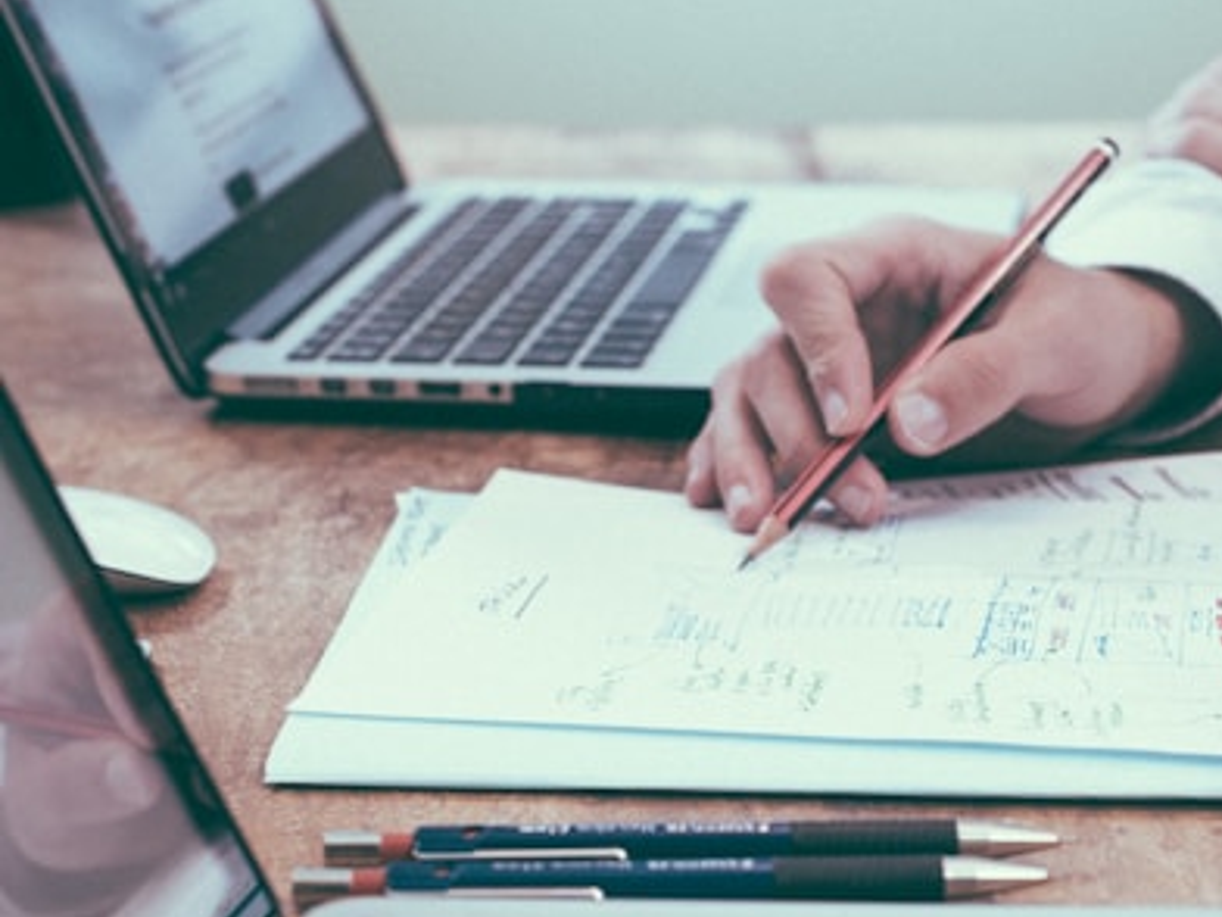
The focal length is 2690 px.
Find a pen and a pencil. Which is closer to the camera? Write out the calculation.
Pen: at (681, 878), depth ≈ 50.0 cm
Pencil: at (930, 347), depth ≈ 64.3 cm
Compare the depths: 50.0 < 64.3
Closer: pen
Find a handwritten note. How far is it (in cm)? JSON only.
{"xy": [952, 628], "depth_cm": 57.7}
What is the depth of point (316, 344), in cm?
72.1
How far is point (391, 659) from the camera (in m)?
0.57
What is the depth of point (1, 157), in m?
0.90
